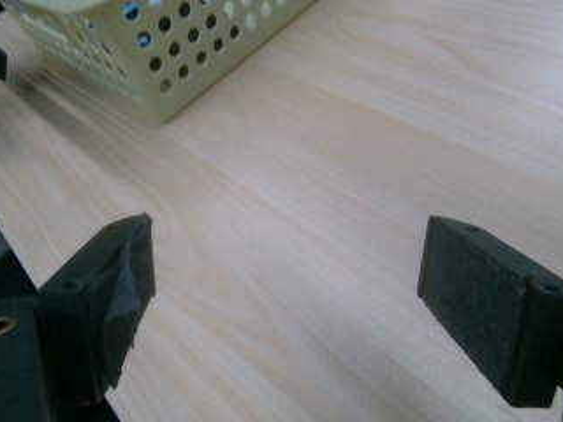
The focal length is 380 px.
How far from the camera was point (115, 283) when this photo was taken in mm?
71

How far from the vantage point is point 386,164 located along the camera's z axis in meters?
0.188

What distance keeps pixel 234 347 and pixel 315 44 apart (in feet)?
0.643

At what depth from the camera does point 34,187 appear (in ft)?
0.745

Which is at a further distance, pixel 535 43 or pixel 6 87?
pixel 6 87

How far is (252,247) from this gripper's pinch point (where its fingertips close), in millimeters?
65

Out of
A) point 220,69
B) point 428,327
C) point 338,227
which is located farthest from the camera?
point 220,69

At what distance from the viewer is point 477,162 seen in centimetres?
17.9

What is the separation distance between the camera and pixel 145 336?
15.9 centimetres

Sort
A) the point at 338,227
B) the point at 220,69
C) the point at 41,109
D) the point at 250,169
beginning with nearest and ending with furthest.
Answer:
the point at 338,227
the point at 250,169
the point at 220,69
the point at 41,109

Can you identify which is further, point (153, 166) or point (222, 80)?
point (222, 80)

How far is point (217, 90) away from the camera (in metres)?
0.245

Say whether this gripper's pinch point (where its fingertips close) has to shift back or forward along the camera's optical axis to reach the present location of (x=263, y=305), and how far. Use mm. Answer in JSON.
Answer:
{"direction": "forward", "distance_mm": 46}

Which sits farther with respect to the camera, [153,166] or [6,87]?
[6,87]

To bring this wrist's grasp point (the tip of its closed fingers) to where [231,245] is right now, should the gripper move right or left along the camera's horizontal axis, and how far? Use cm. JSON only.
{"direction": "left", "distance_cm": 2.3}

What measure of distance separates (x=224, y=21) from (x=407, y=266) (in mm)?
177

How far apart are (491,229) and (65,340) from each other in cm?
15.7

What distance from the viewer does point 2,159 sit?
0.249 meters

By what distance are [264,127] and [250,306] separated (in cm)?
10.5

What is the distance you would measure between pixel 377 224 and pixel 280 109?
0.094 m

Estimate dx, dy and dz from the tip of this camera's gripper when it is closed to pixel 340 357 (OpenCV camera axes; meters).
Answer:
(0.022, 0.046, 0.030)

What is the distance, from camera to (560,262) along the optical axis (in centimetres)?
14.9

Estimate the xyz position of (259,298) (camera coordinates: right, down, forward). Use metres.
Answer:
(-0.010, 0.037, 0.161)

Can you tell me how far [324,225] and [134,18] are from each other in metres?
0.145

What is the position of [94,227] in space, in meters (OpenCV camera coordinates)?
(-0.102, 0.009, 0.199)

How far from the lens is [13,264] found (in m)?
0.368

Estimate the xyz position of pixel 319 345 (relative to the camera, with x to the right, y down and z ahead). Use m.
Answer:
(0.014, 0.051, 0.146)
